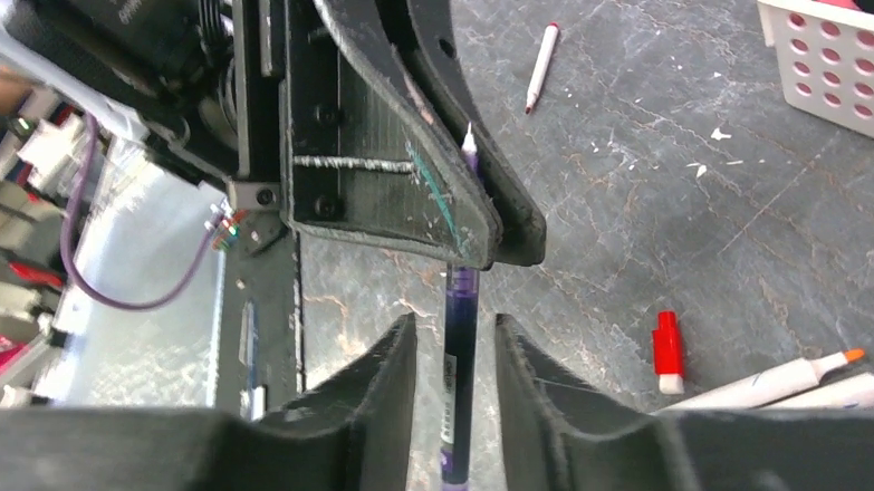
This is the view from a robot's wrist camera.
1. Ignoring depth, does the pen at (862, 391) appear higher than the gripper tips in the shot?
No.
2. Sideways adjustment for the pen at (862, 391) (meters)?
Maybe 0.163 meters right.
